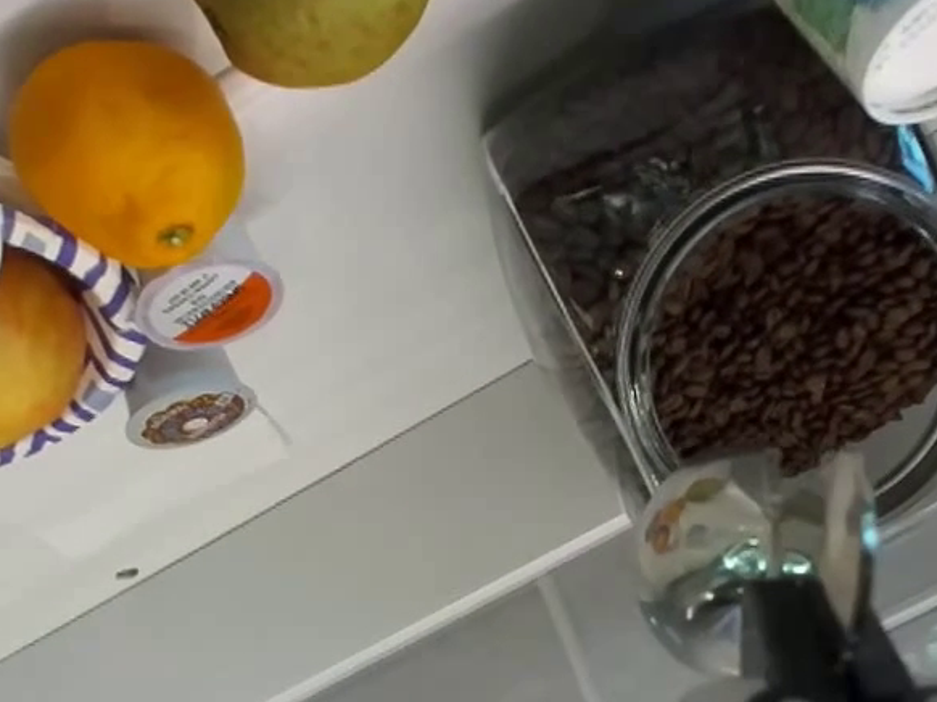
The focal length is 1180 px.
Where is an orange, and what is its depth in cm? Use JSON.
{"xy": [127, 153], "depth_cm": 32.5}
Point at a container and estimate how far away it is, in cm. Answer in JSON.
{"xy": [886, 190], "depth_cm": 36.0}
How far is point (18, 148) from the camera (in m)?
0.331
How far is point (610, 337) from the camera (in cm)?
38.5
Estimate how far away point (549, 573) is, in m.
0.587
